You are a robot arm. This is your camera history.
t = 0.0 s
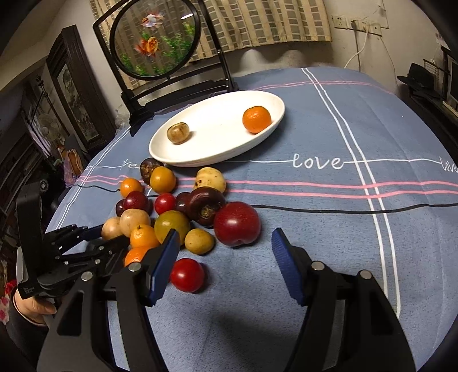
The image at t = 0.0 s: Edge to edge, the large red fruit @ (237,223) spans 0.04 m.
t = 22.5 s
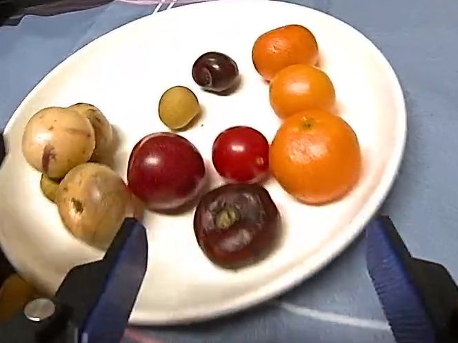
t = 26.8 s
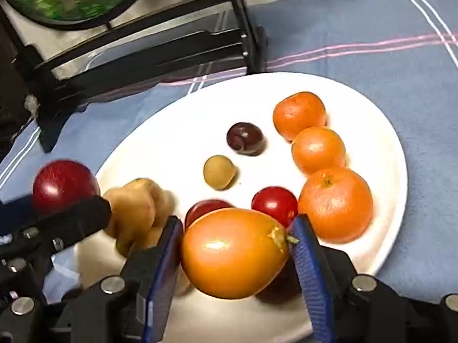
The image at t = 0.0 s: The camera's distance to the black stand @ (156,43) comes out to 0.34 m.
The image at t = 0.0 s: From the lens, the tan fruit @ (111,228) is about 0.19 m away.
